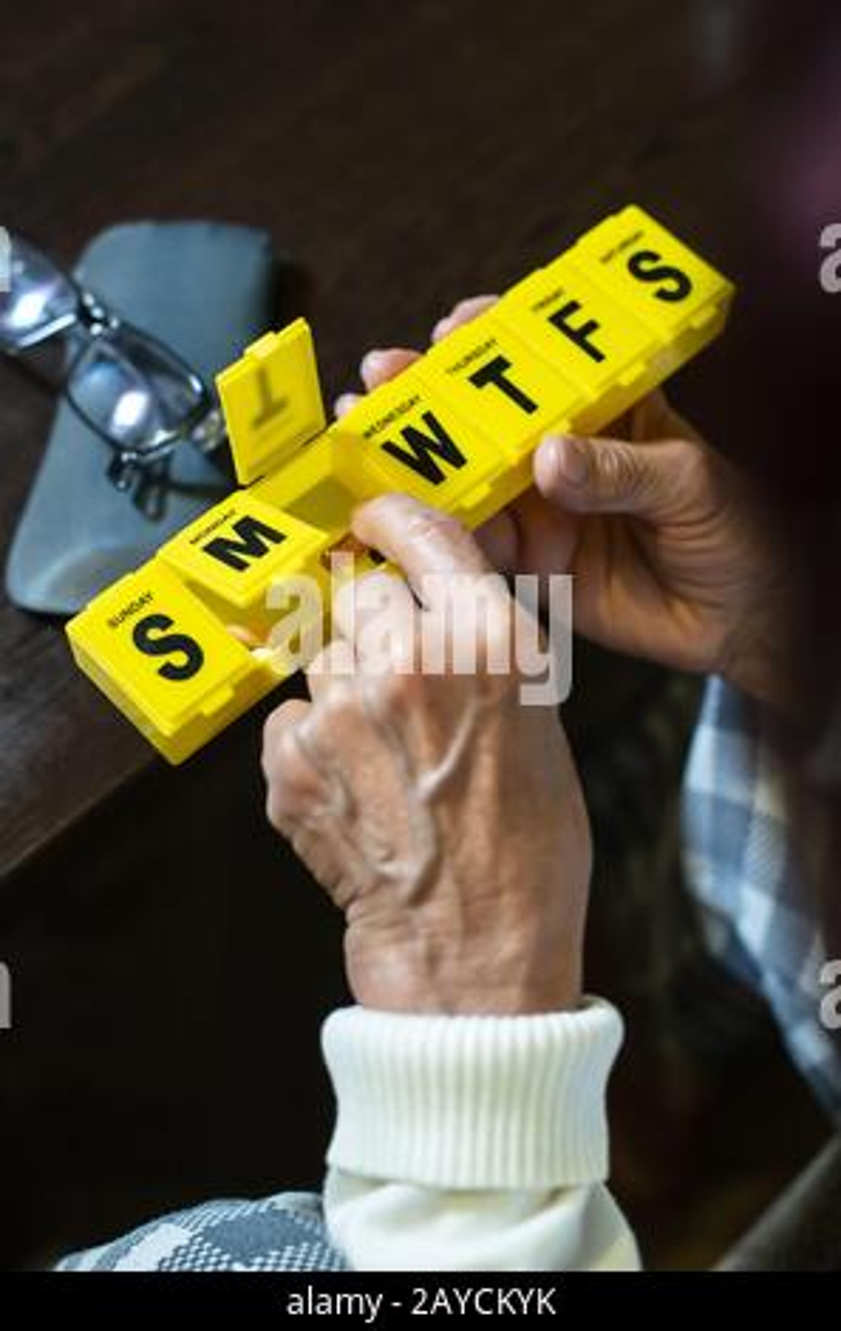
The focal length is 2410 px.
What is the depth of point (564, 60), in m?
0.766
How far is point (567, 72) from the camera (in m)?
0.763
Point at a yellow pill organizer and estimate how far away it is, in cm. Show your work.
Position in the image: (375, 451)
Opposite edges: (86, 672), (686, 247)
Size in pixels = √((686 - 86)² + (672 - 247)²) = 735 px
Real size ≈ 19.0 cm
Distance from the camera = focal length × real size / size in pixels = 2410 × 19.0 / 735 = 62.3 cm
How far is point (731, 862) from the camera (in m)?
0.744
